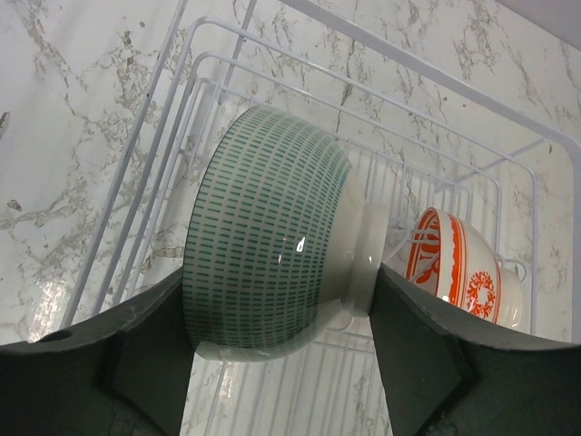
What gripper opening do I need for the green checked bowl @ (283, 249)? 6.7 cm
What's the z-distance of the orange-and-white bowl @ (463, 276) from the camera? 19.3 cm
